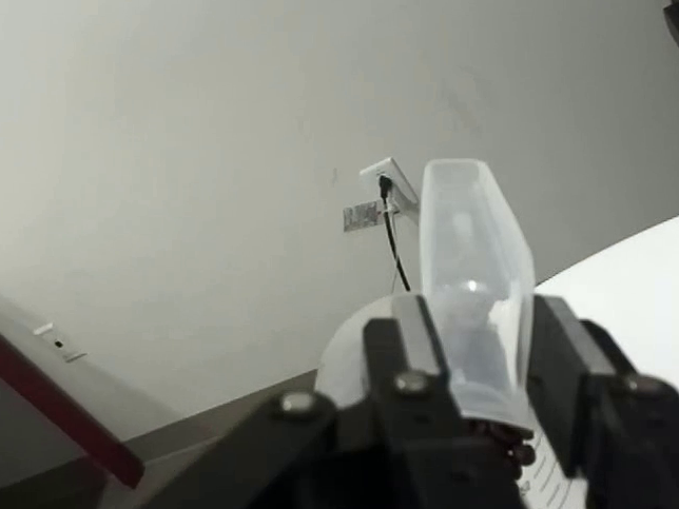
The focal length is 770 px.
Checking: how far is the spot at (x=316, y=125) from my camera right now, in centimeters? 138.4
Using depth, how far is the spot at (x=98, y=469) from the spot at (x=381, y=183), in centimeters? 113.0
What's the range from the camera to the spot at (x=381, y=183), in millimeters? 1451
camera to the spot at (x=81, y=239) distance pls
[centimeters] 156.6
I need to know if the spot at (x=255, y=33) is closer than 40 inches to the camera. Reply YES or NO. NO
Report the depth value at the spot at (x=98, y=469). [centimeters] 200.2
